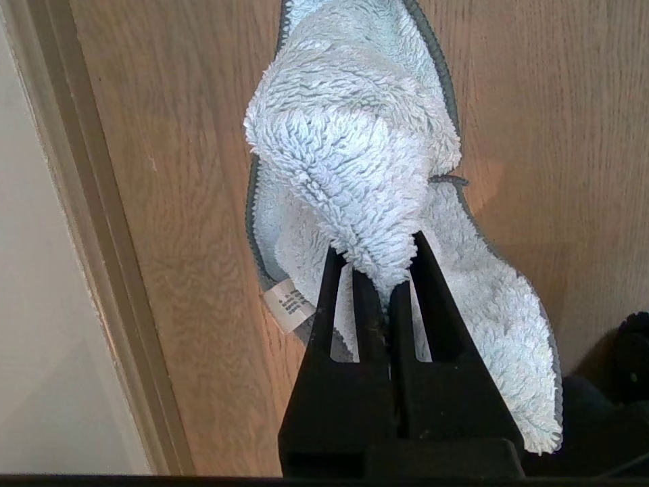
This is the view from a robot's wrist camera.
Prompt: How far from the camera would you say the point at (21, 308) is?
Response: around 14.9 in

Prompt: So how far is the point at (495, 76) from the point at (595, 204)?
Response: around 7.1 in

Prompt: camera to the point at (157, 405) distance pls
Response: around 23.1 in

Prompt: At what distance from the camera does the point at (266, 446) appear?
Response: around 25.8 in

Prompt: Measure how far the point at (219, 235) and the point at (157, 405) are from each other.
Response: around 10.1 in

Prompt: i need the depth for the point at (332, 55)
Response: around 4.8 in

